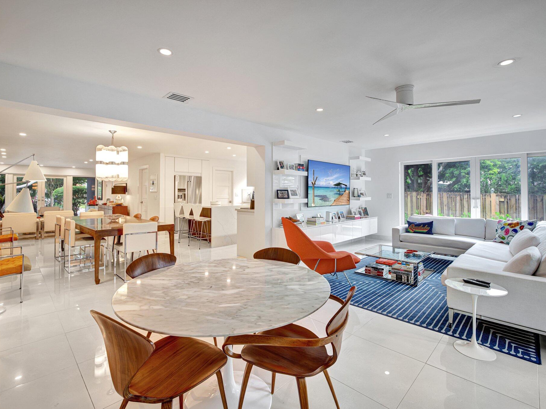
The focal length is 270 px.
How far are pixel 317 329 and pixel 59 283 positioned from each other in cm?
366

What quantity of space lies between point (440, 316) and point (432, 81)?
247 centimetres

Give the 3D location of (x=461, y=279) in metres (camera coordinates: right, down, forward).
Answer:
(1.72, 0.68, 2.46)

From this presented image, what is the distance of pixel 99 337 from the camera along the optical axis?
2.44 m

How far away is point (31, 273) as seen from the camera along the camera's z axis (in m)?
4.43

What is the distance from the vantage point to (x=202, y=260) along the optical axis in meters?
5.31

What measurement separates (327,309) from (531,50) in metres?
3.04

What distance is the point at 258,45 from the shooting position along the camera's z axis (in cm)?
223

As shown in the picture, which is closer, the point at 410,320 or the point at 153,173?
the point at 410,320

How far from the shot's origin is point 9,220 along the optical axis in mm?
7340

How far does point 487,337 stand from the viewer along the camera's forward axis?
2375mm

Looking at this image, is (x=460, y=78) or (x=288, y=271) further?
(x=460, y=78)

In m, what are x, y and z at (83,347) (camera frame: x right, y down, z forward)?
(-1.55, 1.17, 2.29)

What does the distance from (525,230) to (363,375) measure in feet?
12.7

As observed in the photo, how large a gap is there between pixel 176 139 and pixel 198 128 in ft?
7.81

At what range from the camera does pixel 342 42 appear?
2159 mm

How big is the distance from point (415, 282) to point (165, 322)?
12.0 ft

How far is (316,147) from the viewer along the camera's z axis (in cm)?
606

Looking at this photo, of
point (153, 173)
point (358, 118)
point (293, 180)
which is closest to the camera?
point (358, 118)

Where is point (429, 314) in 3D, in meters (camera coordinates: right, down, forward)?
(1.64, 1.15, 2.83)

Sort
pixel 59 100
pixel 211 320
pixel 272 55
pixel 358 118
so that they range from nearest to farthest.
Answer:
pixel 211 320, pixel 272 55, pixel 59 100, pixel 358 118

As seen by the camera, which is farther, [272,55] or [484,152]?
[484,152]

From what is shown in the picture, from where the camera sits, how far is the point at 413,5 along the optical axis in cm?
173
